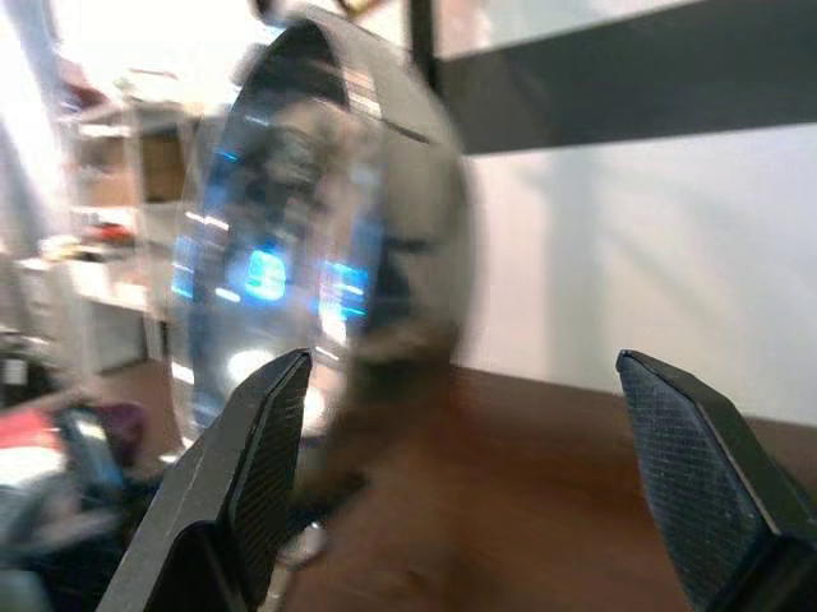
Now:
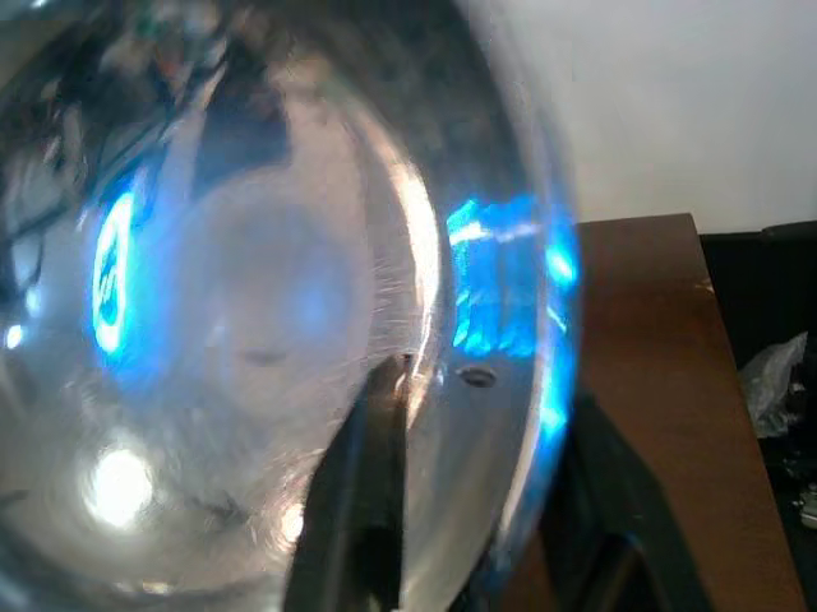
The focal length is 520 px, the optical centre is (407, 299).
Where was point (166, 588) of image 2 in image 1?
out of view
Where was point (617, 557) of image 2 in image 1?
on the gripper
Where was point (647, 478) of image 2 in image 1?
on the gripper
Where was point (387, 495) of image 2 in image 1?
on the gripper
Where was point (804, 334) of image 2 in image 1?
out of view
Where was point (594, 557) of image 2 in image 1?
on the gripper
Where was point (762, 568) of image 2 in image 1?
out of view
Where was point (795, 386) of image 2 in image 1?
out of view
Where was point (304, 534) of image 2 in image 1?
on the gripper
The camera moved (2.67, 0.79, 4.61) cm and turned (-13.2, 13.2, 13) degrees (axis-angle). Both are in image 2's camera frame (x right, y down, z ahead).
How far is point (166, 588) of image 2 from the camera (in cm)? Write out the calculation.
In image 1: out of view, so can't triangulate
Estimated depth ≈ 11.8 cm
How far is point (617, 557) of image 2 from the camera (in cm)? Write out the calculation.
In image 1: it moves with the camera, so can't triangulate
Estimated depth ≈ 6.6 cm
